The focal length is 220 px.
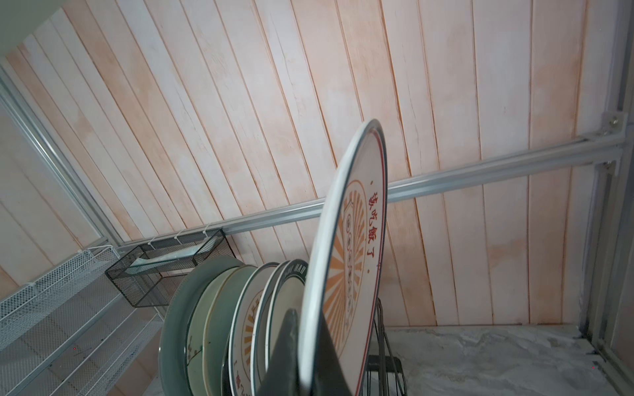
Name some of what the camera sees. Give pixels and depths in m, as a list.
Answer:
- racked plates [220,325]: 0.295 m

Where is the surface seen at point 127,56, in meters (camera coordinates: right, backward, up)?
(-0.398, -0.508, 0.297)

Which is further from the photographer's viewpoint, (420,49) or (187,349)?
(420,49)

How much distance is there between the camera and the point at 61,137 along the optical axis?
0.64 m

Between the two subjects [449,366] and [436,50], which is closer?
[436,50]

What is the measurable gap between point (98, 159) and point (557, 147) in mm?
1032

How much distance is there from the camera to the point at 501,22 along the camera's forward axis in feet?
1.07

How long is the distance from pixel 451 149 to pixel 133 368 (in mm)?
1094

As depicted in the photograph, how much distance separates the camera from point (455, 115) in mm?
389

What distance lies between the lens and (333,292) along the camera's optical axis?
12.4cm

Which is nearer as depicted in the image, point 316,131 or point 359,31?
point 359,31

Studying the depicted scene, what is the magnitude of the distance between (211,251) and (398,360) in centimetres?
46.8

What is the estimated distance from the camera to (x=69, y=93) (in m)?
0.58

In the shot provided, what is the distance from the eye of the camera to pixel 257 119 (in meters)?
0.49

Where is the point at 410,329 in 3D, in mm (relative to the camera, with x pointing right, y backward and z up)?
(279, -566, -325)

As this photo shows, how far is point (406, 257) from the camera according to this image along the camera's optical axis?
0.53 metres

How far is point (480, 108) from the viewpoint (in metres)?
0.37

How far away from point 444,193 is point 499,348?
337mm
